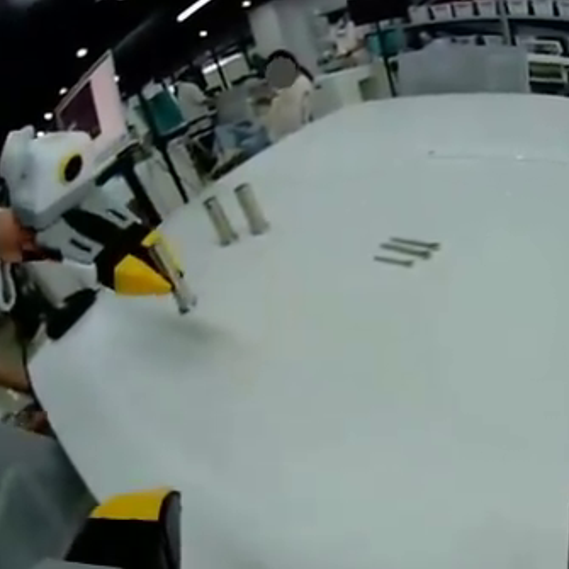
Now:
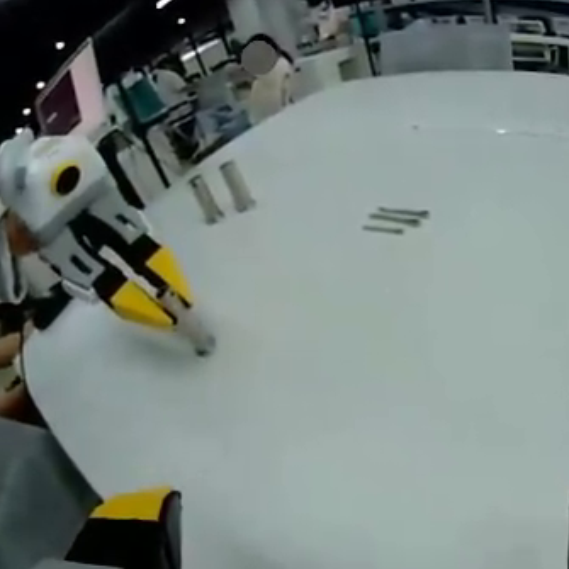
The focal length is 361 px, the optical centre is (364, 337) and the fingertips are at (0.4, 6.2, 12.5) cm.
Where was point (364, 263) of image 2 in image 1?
[373, 293]
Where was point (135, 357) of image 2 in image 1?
[142, 371]
